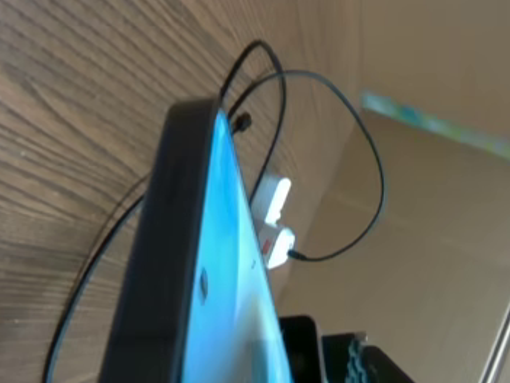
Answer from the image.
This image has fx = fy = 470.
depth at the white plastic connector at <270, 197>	573 mm
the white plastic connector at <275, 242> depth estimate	558 mm
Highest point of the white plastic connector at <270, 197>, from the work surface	26 mm
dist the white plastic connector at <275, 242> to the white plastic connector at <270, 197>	55 mm
